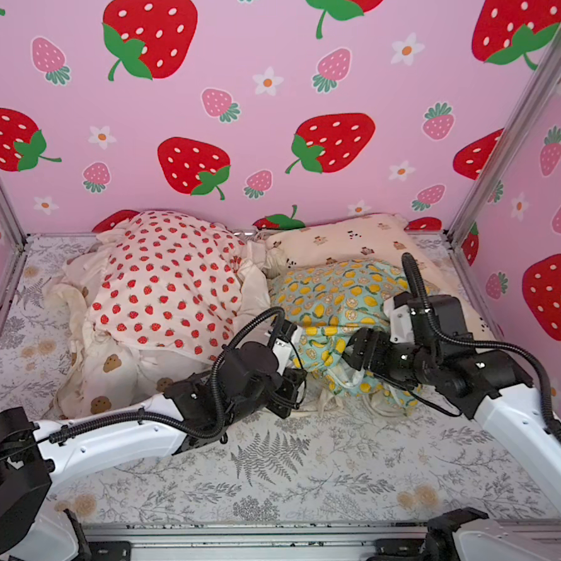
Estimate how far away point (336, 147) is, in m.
1.08
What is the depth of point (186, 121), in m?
1.04
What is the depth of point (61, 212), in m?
1.23
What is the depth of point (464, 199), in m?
1.19
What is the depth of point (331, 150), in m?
1.09
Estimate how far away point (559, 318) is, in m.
0.90
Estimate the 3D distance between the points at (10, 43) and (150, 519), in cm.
92.9
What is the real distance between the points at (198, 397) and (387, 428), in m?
0.48
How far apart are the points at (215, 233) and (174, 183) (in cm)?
20.0
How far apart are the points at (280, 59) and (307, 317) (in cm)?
52.0
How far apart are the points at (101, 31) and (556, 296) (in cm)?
102.7
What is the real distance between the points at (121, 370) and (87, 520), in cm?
26.6
